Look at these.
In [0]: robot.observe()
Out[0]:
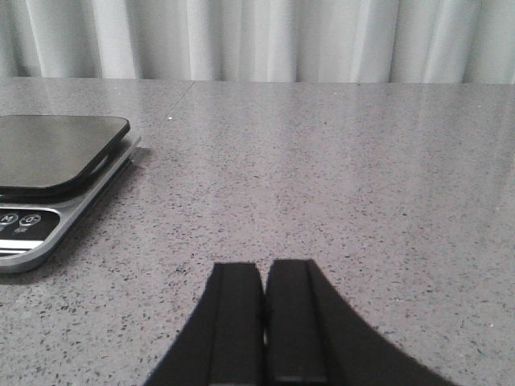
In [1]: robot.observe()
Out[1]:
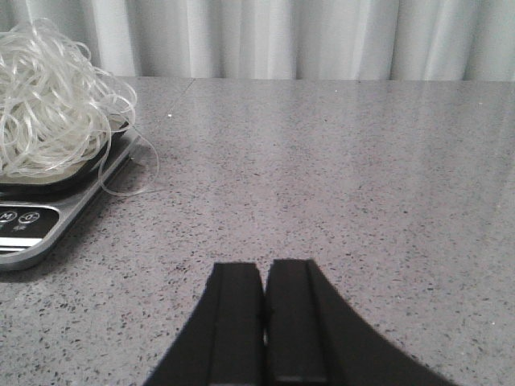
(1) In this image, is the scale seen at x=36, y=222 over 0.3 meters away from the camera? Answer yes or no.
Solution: No.
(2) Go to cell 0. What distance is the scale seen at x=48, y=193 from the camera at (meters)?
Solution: 0.263 meters.
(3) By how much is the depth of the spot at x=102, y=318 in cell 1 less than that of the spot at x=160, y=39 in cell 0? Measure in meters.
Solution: 0.467 meters.
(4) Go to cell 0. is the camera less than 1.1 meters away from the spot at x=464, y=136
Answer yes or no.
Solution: Yes.
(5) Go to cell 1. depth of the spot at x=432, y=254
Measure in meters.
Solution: 0.252 meters.
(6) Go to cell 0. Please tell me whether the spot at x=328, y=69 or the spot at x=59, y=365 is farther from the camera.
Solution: The spot at x=328, y=69.
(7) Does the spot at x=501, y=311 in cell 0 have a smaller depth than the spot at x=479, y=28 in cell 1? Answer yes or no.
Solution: Yes.
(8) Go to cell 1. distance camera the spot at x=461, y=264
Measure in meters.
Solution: 0.244 meters.
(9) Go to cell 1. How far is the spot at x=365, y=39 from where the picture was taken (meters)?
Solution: 0.640 meters.
